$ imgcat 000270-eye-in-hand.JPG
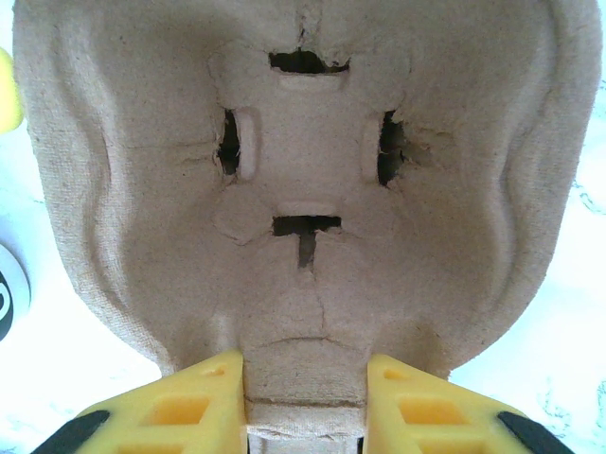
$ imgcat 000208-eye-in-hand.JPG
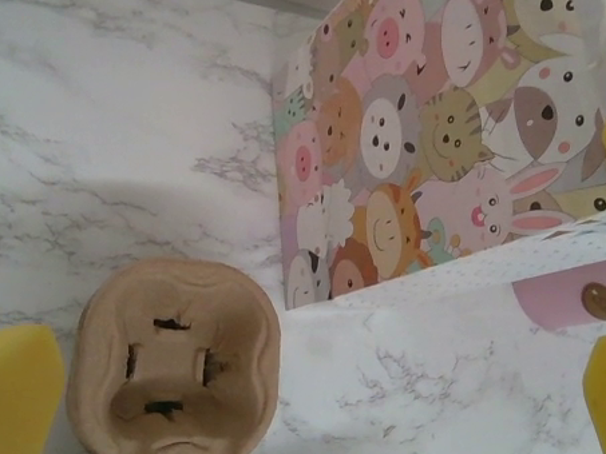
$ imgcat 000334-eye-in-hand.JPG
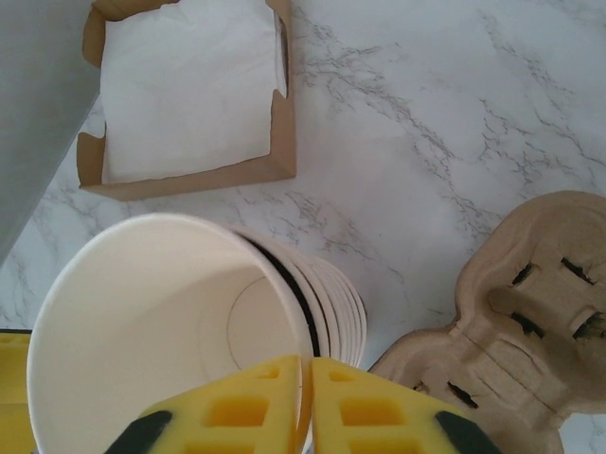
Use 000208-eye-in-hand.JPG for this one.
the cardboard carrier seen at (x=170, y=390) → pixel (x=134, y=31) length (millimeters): 276
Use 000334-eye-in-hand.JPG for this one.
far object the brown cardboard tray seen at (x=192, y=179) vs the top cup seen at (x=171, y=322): brown cardboard tray
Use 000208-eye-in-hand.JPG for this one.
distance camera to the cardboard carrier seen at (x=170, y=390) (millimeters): 312
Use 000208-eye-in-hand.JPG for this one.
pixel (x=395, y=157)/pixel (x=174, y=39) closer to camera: pixel (x=395, y=157)
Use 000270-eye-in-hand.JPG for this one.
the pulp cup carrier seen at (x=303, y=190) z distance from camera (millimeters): 114
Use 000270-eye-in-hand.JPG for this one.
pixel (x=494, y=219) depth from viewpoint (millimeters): 79
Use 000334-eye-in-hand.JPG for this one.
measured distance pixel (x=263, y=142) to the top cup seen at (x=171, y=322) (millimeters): 208
